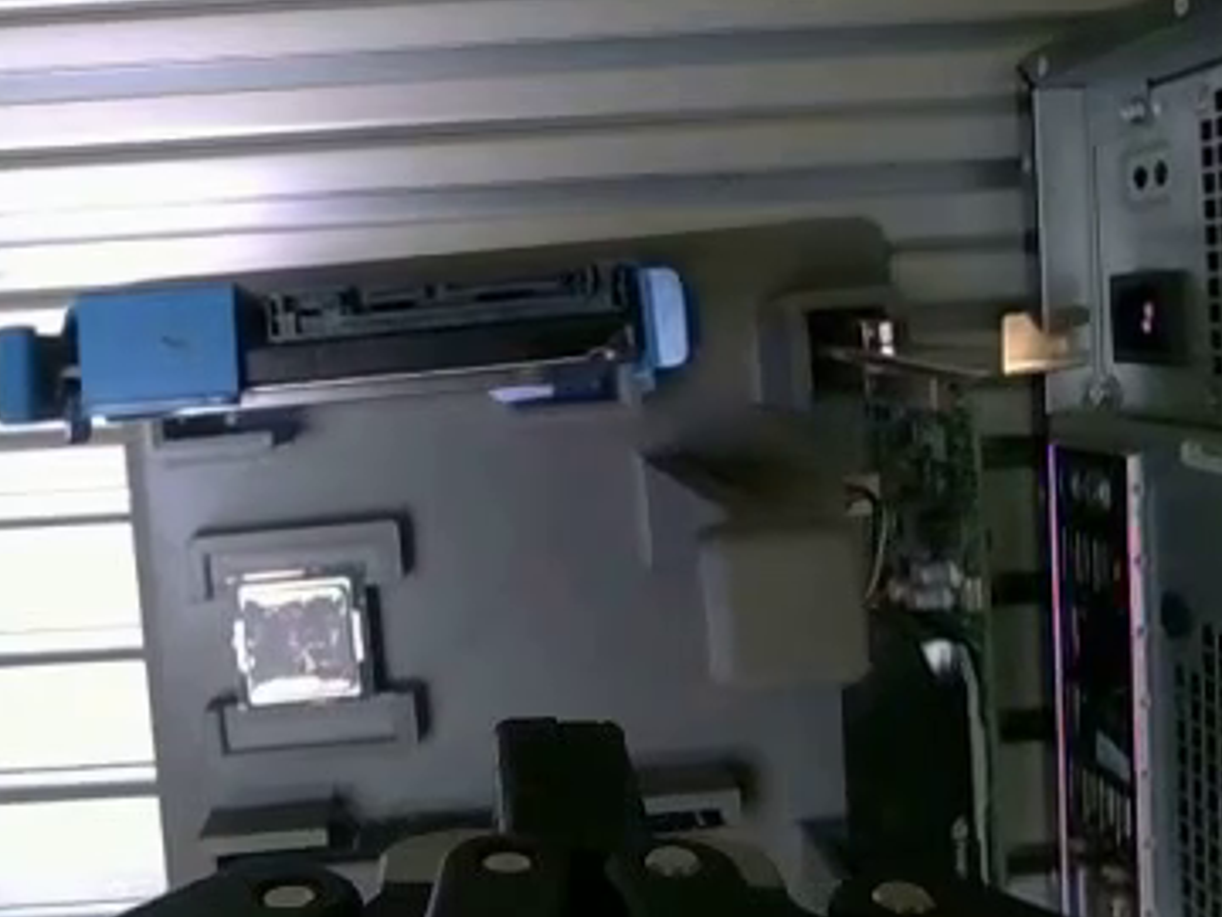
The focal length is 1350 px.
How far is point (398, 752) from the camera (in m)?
0.37
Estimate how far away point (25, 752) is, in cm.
38.1
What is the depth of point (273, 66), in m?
0.38
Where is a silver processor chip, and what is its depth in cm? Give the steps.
Pixel: (300, 623)
Endpoints: (235, 640), (364, 640)
Apparent span = 364 - 235 = 129 px
Actual span ~ 3.5 cm
Depth = focal length * actual span / apparent span = 1350 * 3.5 / 129 = 36.6 cm
